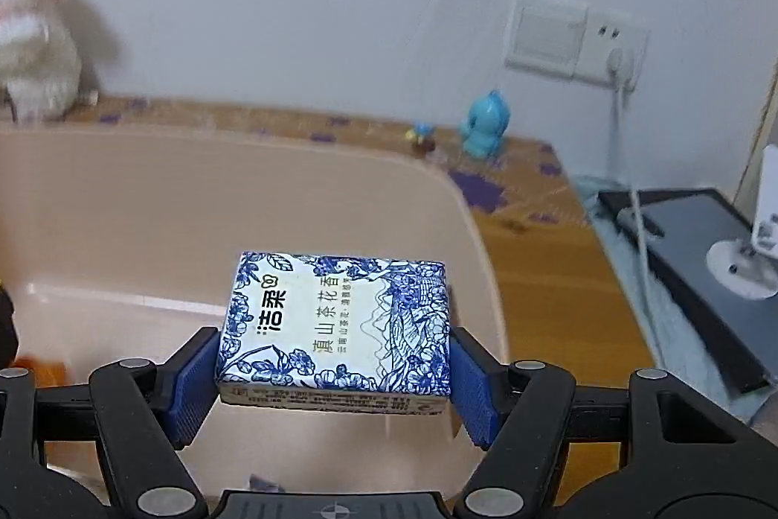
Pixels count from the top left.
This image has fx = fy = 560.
### If the blue-and-white patterned tissue pack and the blue figurine swapped places, would the blue-and-white patterned tissue pack look bigger to the camera afterward?
[A] no [B] yes
[A] no

### Sweeping the blue figurine farther from the blue-and-white patterned tissue pack: fingers go on which side of the blue figurine, left or right, in the camera view?
[A] right [B] left
[B] left

### Starting at the blue figurine and applying the offset to the blue-and-white patterned tissue pack twice, on which side of the blue-and-white patterned tissue pack do you land, left or right?
[A] right [B] left
[B] left

### If the gripper always grabs whichever remaining object is closest to the camera, would it grab the blue figurine earlier than the blue-and-white patterned tissue pack?
[A] yes [B] no
[B] no

